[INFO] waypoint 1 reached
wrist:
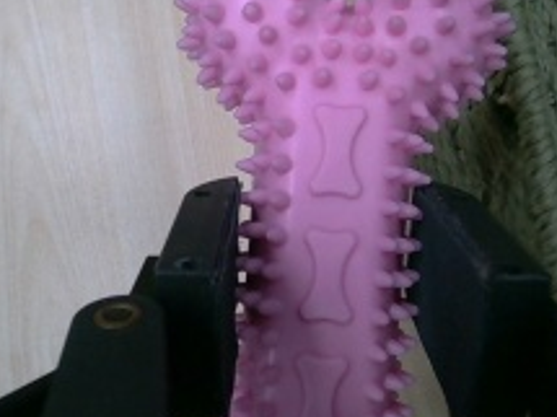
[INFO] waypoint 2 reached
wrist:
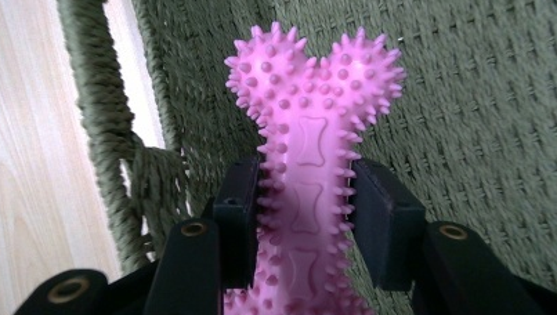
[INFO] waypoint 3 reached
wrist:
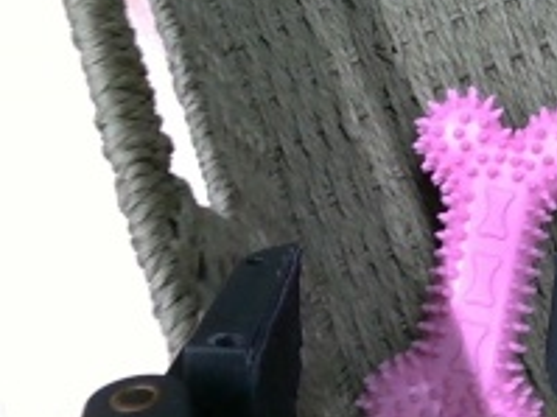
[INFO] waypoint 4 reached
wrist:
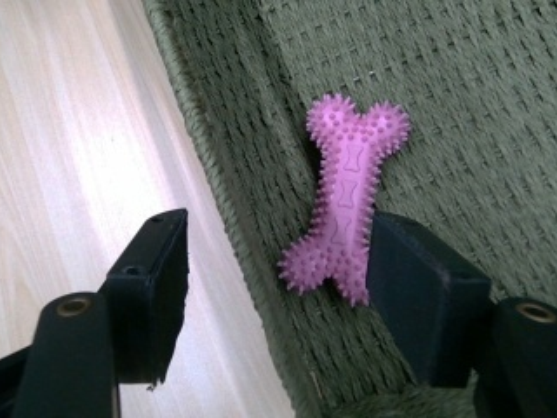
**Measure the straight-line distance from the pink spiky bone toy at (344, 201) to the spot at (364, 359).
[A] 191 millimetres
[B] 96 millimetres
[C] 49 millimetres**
B

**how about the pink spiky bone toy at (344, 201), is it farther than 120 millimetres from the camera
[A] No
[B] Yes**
B

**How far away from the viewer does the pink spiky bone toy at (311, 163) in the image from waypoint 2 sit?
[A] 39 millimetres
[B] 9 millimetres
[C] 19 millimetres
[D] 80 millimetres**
D

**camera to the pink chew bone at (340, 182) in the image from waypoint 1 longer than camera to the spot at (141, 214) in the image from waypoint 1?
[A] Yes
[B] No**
B

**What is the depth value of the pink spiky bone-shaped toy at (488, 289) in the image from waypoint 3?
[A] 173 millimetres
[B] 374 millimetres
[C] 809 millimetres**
A

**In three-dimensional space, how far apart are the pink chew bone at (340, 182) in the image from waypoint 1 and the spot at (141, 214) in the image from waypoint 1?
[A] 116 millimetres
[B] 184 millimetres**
B

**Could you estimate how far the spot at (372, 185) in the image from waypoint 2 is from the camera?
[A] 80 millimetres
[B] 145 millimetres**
A

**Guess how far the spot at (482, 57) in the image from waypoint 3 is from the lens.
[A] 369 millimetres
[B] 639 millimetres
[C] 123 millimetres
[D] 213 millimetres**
D

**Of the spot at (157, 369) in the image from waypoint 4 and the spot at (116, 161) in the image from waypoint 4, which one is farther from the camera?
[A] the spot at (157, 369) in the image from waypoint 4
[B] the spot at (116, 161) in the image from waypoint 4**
B

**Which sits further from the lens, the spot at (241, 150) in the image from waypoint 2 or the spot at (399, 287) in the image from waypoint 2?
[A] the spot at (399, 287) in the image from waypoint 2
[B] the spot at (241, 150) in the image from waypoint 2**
B

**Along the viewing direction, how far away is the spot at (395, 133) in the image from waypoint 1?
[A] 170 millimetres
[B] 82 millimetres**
B

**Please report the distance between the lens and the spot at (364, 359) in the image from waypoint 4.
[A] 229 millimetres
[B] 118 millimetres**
A

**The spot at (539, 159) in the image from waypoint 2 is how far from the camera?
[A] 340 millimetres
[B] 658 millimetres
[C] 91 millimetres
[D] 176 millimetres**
D

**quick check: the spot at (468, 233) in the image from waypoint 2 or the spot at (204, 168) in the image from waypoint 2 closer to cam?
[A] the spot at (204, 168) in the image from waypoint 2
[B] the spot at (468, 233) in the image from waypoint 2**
B

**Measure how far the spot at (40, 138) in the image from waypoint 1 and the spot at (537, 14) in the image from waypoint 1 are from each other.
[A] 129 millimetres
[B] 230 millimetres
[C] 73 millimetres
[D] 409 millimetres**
B

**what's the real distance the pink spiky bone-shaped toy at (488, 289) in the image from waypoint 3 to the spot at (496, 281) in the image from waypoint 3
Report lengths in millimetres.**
4 millimetres

